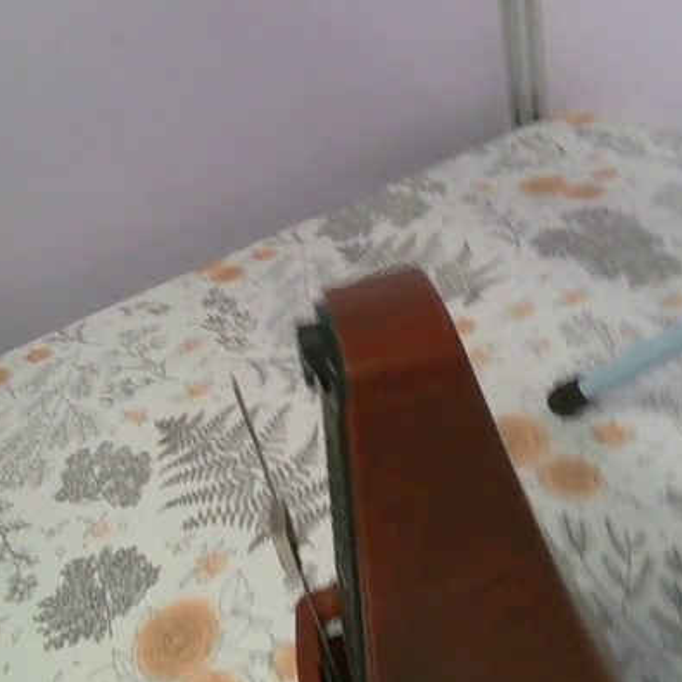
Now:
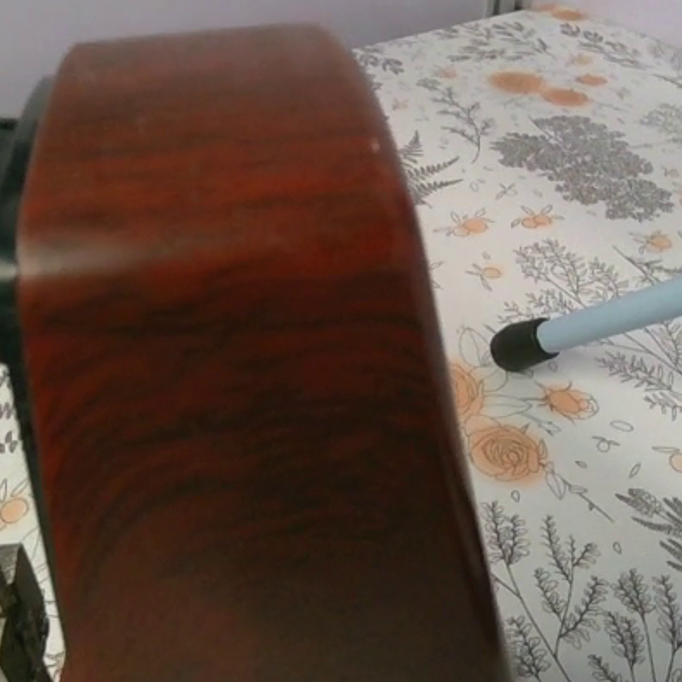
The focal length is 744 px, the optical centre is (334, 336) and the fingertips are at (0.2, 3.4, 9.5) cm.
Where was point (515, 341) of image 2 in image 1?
[564, 395]
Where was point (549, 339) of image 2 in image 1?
[587, 390]
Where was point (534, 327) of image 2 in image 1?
[576, 382]
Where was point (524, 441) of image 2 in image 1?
[582, 467]
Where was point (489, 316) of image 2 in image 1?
[544, 379]
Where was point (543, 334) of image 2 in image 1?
[583, 387]
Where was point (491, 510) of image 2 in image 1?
[563, 519]
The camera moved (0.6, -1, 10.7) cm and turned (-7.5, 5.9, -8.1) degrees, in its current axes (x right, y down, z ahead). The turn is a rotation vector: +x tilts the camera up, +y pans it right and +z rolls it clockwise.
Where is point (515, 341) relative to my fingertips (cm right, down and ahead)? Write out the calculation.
Same point in image 1: (564, 395)
Lens distortion: small
Corrected for the turn = (564, 395) rotated by (7.5, -5.9, 8.1) degrees = (478, 323)
Shift in x = 478 - 515 = -37 px
Pixels from centre = 478 - 334 = 144 px
Depth = (focal length * move right - pixels from centre * move ahead) / shift = (744 * 0.6 - 144 * 10.7) / (-37) = (446.4 - 1540.8) / (-37) = -1094.4 / (-37) = 29.6 cm
Right of the camera = (x - centre x) * depth / focal length = (515 - 334) * 29.6 / 744 = 7.2 cm
Down from the camera = (y - centre y) * depth / focal length = (341 - 336) * 29.6 / 744 = 0.2 cm
From the fingertips = (right, down, depth) - fingertips = (7.2, 0.2, 29.6) - (0.2, 3.4, 9.5) = (7.0, -3.2, 20.1) cm
Between the fingers? no
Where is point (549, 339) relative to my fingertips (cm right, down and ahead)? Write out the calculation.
Same point in image 1: (587, 390)
Lens distortion: small
Corrected for the turn = (587, 390) rotated by (7.5, -5.9, 8.1) degrees = (501, 321)
Shift in x = 501 - 549 = -48 px
Pixels from centre = 501 - 334 = 167 px
Depth = (focal length * move right - pixels from centre * move ahead) / shift = (744 * 0.6 - 167 * 10.7) / (-48) = (446.4 - 1786.9) / (-48) = -1340.5 / (-48) = 27.9 cm
Right of the camera = (x - centre x) * depth / focal length = (549 - 334) * 27.9 / 744 = 8.1 cm
Down from the camera = (y - centre y) * depth / focal length = (339 - 336) * 27.9 / 744 = 0.1 cm
From the fingertips = (right, down, depth) - fingertips = (8.1, 0.1, 27.9) - (0.2, 3.4, 9.5) = (7.9, -3.3, 18.4) cm
Between the fingers? no
